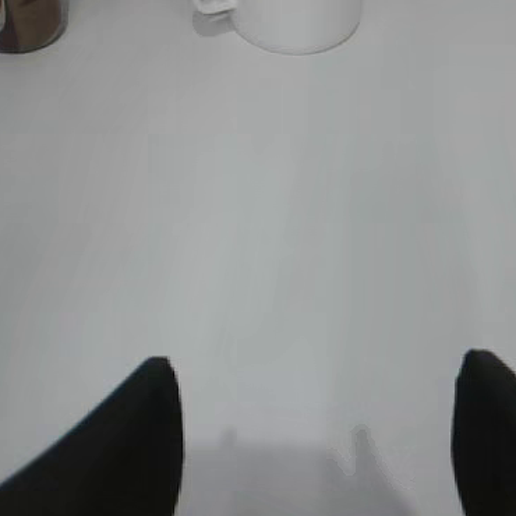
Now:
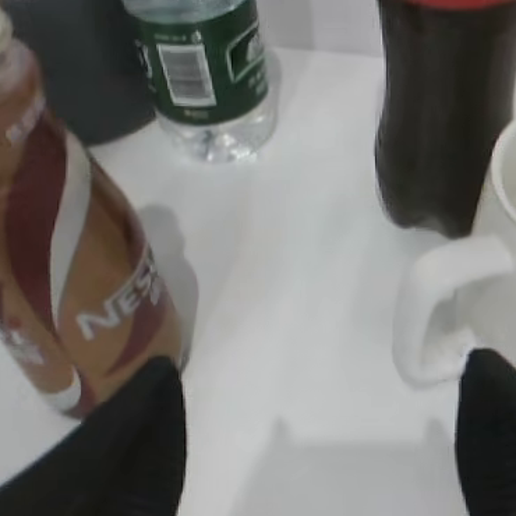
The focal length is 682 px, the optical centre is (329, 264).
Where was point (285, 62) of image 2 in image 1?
out of view
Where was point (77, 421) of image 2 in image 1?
[2, 56]
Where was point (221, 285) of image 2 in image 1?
out of view
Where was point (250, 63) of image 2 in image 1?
out of view
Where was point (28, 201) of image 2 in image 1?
out of view
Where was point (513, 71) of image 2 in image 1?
out of view
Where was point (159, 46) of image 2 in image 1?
out of view
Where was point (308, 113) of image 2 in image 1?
out of view
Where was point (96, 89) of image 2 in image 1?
out of view
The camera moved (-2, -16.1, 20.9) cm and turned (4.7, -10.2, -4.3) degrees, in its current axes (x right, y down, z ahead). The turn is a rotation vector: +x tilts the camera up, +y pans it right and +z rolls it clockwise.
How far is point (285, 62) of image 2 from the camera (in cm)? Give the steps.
Same point in image 1: out of view, so can't triangulate
Depth ≈ 40.0 cm
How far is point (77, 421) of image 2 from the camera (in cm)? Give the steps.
Same point in image 1: (2, 56)
Lens distortion: small
Corrected for the turn = (2, 56) rotated by (-4.7, 10.2, 4.3) degrees = (159, 109)
Parallax in y = 109 − 421 = -312 px
Pixels from centre = 109 − 264 = -155 px
Depth = (focal length × move down − pixels from centre × move ahead) / parallax = (682 × (-16.1) − (-155) × 20.9) / (-312) = (-10980.2 − (-3239.5)) / (-312) = -7740.7 / (-312) = 24.8 cm
